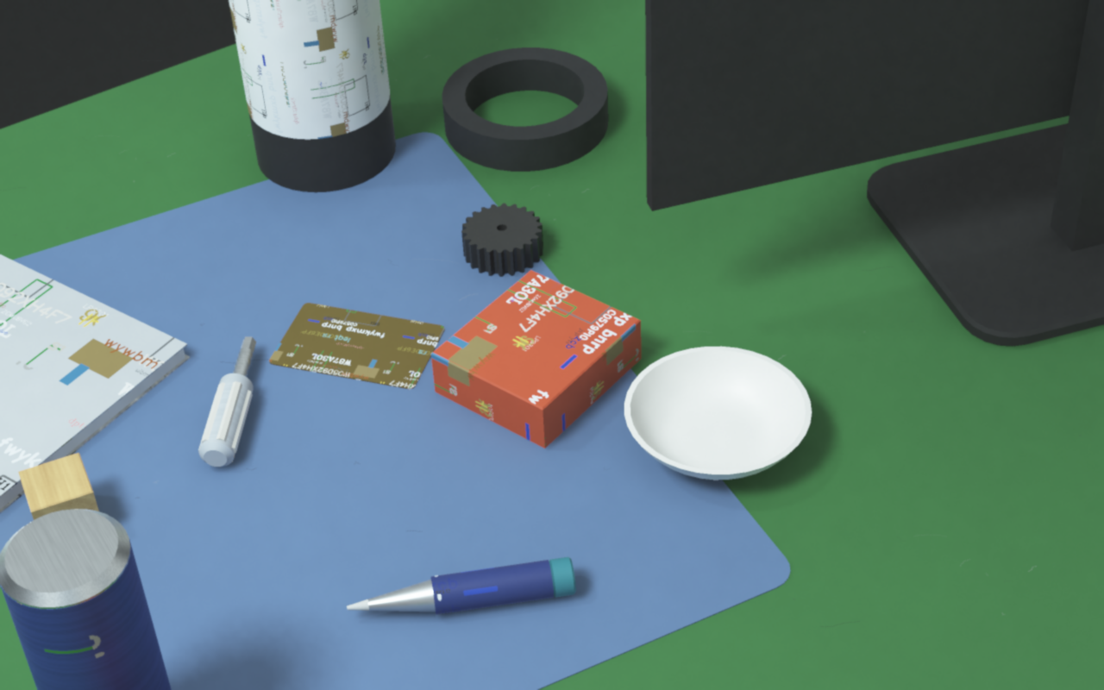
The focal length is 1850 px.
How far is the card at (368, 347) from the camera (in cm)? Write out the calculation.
Real size ≈ 8.6 cm
Edge pixels: (285, 333), (430, 358)
Apparent size = √((430 - 285)² + (358 - 333)²) = 147 px
Distance = focal length · real size / apparent size = 1850 · 8.6 / 147 = 108.2 cm
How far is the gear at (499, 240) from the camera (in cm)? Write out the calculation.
Real size ≈ 4.6 cm
Edge pixels: (462, 243), (542, 237)
Apparent size = √((542 - 462)² + (243 - 237)²) = 80 px
Distance = focal length · real size / apparent size = 1850 · 4.6 / 80 = 106.4 cm
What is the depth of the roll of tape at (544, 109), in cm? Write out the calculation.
Real size ≈ 10.3 cm
Edge pixels: (443, 109), (607, 109)
Apparent size = 607 - 443 = 164 px
Distance = focal length · real size / apparent size = 1850 · 10.3 / 164 = 116.2 cm
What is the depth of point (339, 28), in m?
1.07
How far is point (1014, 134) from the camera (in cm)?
116.0
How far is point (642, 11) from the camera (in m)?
1.29
